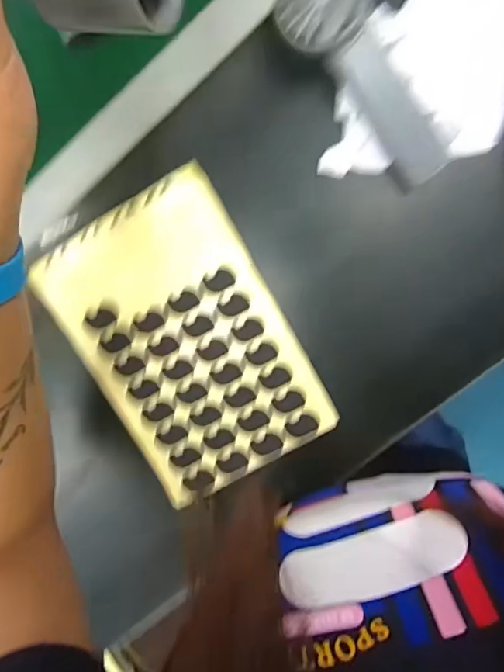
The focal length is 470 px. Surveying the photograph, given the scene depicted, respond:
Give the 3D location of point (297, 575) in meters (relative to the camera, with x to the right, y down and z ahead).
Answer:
(0.025, 0.131, 0.256)

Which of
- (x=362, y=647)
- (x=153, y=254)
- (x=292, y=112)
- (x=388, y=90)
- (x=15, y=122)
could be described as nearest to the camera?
(x=15, y=122)

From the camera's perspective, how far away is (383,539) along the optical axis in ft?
0.86

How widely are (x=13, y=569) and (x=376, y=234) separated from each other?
480mm

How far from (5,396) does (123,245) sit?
166 millimetres

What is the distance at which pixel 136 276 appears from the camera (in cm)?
36.7

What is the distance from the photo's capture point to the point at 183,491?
388mm

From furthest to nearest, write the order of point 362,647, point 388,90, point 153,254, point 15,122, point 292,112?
point 292,112, point 153,254, point 388,90, point 362,647, point 15,122

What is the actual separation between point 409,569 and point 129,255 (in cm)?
28.1

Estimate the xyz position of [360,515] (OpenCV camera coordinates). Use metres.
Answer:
(0.065, 0.107, 0.281)

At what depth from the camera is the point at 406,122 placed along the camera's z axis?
32.4cm

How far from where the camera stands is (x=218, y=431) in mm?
383

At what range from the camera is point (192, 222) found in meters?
0.35

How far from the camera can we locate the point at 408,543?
0.26 meters

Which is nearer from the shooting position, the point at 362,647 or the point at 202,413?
the point at 362,647

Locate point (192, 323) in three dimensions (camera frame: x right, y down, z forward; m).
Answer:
(-0.047, -0.009, 0.371)

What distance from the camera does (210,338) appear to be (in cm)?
37.1

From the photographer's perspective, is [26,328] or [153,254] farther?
[153,254]

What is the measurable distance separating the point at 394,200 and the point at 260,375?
29.0cm

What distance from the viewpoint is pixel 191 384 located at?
379mm

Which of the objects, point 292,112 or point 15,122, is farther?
point 292,112

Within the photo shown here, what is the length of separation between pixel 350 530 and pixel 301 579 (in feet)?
0.13

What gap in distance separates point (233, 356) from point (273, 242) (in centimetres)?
26.1
